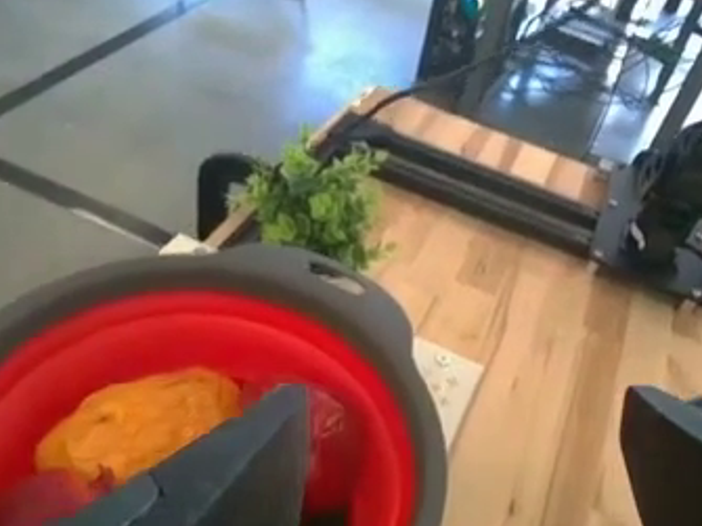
What's the range from the camera to the spot at (130, 118)? Answer: 7.4ft from the camera.
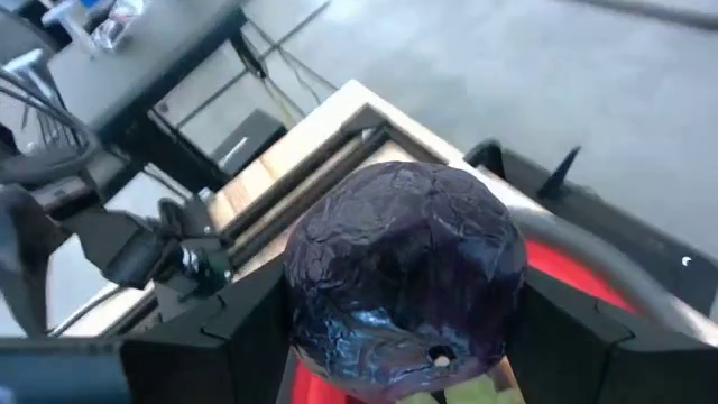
What's the range from the camera to the spot at (573, 20)? Answer: 5.1ft from the camera.
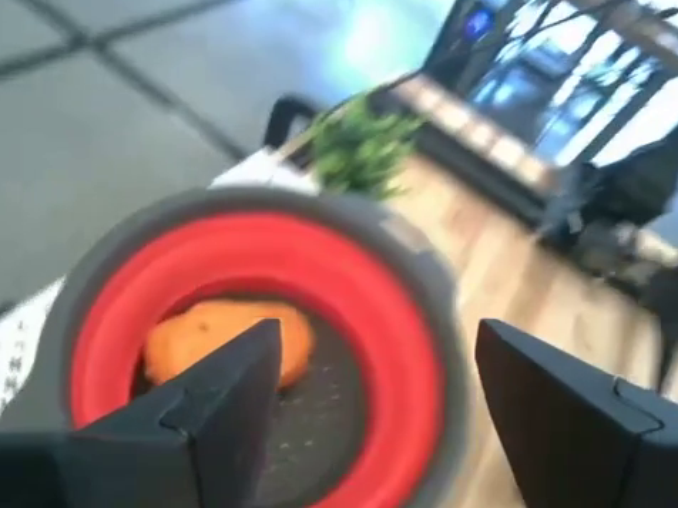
What's the range from the camera to the spot at (554, 285)? Answer: 2.1ft from the camera.
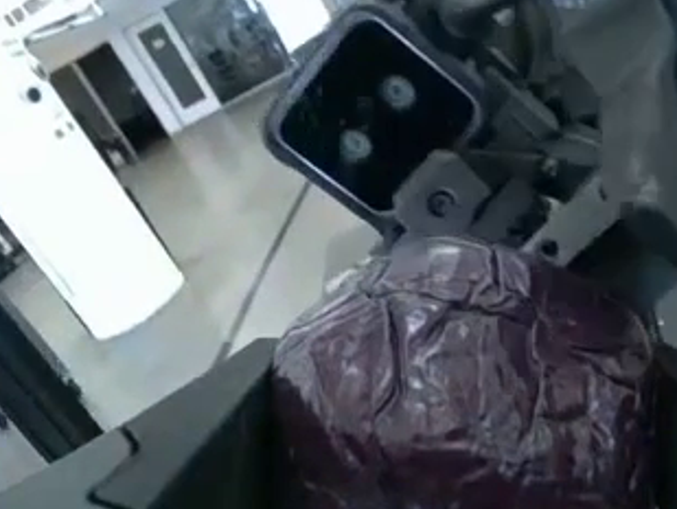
What's the range from the camera to the spot at (255, 80)? Answer: 17.3ft from the camera.
